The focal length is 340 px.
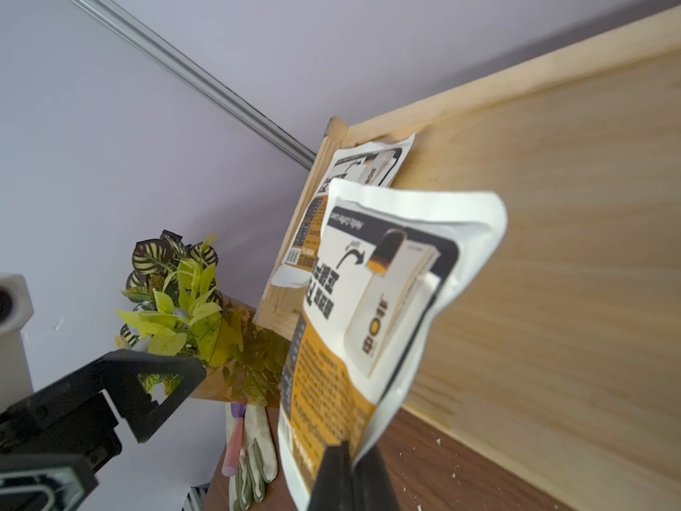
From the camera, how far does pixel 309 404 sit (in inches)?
4.12

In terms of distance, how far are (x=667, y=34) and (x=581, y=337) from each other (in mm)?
119

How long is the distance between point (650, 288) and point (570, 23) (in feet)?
1.03

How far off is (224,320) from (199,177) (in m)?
0.32

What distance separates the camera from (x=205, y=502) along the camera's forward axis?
66.7cm

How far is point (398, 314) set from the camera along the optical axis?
0.08m

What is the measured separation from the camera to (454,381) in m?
0.15

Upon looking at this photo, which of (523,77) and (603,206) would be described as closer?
(603,206)

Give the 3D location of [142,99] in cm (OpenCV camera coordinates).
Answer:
(-36.6, -26.7, 63.6)

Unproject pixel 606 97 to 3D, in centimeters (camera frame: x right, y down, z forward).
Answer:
(11.5, -6.3, 15.4)

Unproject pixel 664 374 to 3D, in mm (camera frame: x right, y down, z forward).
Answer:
(99, 34, 105)

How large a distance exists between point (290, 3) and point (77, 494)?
488 mm

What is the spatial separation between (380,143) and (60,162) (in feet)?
1.98

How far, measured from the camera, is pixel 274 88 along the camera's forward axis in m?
0.63

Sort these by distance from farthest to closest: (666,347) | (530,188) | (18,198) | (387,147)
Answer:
(18,198) > (387,147) > (530,188) > (666,347)

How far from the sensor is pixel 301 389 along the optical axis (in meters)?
0.11

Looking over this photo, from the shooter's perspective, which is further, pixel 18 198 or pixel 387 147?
pixel 18 198

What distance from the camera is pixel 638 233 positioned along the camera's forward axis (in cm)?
12.6

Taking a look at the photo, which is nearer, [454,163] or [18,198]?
[454,163]

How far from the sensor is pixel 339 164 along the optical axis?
28.3 centimetres

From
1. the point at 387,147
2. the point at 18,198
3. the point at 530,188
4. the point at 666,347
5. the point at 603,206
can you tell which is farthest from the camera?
the point at 18,198

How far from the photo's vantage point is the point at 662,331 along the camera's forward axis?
0.360ft
